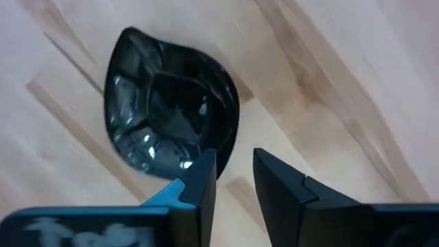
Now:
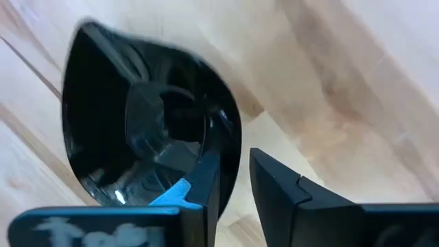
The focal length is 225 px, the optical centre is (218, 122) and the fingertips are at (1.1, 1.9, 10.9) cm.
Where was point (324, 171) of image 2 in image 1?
[297, 142]
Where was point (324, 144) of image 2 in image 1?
[297, 121]
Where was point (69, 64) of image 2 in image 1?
[112, 59]
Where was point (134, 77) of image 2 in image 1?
[157, 69]
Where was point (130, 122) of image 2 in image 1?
[151, 102]
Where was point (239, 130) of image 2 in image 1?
[238, 110]
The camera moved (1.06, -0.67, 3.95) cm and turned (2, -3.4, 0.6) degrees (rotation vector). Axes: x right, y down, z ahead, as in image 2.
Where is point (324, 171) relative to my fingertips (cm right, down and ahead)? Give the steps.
Same point in image 1: (297, 142)
Lens distortion: small
Corrected for the turn = (297, 142) rotated by (-2, 3.4, -0.6) degrees = (313, 150)
Disparity in y = 150 - 171 = -21 px
Pixels from centre = 150 - 122 = 28 px
Depth = (focal length · move down - pixels from centre · move ahead) / disparity = (225 · (-0.67) - 28 · 3.95) / (-21) = (-150.75 - 110.6) / (-21) = -261.35 / (-21) = 12.4 cm
Right of the camera = (x - centre x) · depth / focal length = (324 - 218) · 12.4 / 225 = 5.8 cm
Down from the camera = (y - centre y) · depth / focal length = (171 - 122) · 12.4 / 225 = 2.7 cm
From the fingertips = (right, down, depth) - fingertips = (5.8, 2.7, 12.4) - (1.1, 1.9, 10.9) = (4.7, 0.8, 1.5) cm
Would the fingertips close on that exact spot? maybe
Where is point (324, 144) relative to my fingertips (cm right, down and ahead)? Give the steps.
Same point in image 1: (297, 121)
Lens distortion: small
Corrected for the turn = (297, 121) rotated by (-2, 3.4, -0.6) degrees = (312, 128)
Disparity in y = 128 - 144 = -16 px
Pixels from centre = 128 - 122 = 6 px
Depth = (focal length · move down - pixels from centre · move ahead) / disparity = (225 · (-0.67) - 6 · 3.95) / (-16) = (-150.75 - 23.7) / (-16) = -174.45 / (-16) = 10.9 cm
Right of the camera = (x - centre x) · depth / focal length = (324 - 218) · 10.9 / 225 = 5.1 cm
Down from the camera = (y - centre y) · depth / focal length = (144 - 122) · 10.9 / 225 = 1.1 cm
From the fingertips = (right, down, depth) - fingertips = (5.1, 1.1, 10.9) - (1.1, 1.9, 10.9) = (4.0, -0.8, 0.0) cm
Would the fingertips close on that exact spot? maybe
